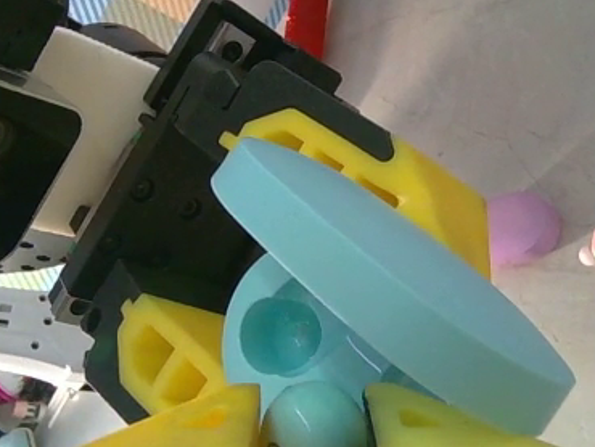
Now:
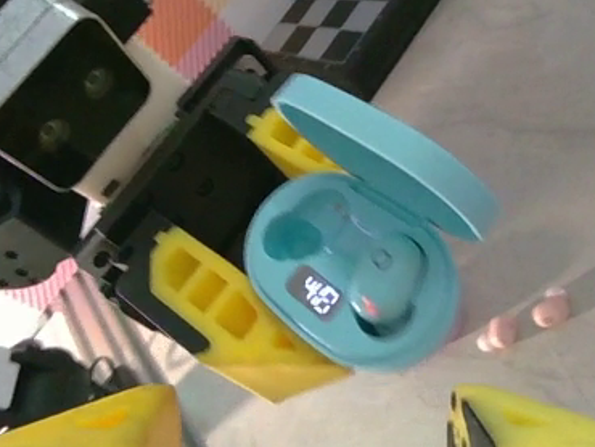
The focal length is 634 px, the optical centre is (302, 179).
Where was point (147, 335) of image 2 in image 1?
hidden
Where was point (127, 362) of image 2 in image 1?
hidden
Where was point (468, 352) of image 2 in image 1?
[568, 266]
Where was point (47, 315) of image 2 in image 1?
hidden
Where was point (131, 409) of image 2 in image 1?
on the gripper
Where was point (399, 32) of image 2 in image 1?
out of view
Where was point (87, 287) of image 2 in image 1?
hidden
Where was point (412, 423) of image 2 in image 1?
hidden
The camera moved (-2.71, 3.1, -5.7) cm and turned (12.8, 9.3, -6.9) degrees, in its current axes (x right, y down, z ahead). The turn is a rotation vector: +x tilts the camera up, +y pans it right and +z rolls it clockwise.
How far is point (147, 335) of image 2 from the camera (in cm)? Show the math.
Same point in image 1: hidden, so can't triangulate
Depth by eye ≈ 64.5 cm
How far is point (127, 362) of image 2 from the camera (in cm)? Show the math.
Same point in image 1: hidden, so can't triangulate
Depth by eye ≈ 64.3 cm
